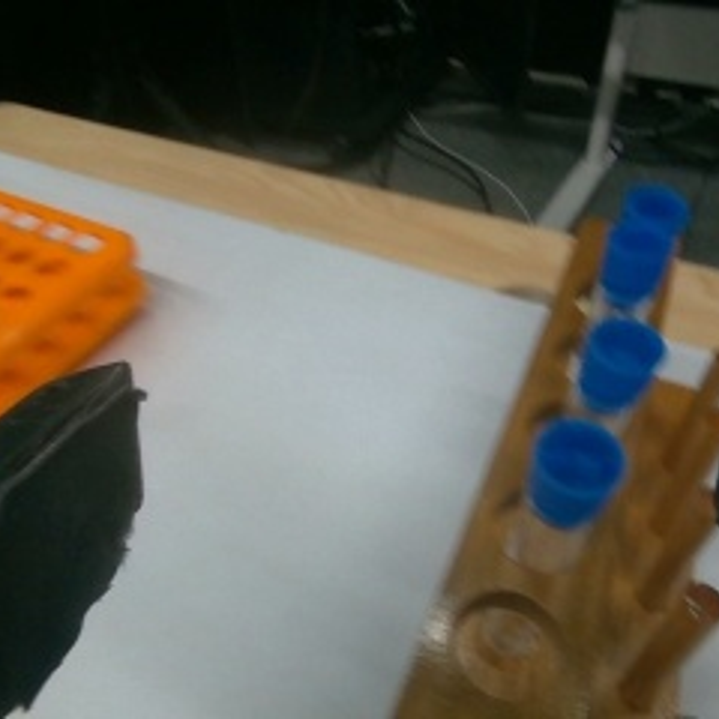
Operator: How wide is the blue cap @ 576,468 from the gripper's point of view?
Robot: Around 1.5 centimetres.
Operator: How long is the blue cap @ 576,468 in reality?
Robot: Around 2.2 centimetres.
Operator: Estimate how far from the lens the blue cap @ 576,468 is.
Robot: Around 12.4 centimetres.
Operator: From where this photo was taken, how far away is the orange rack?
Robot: Around 29.7 centimetres.
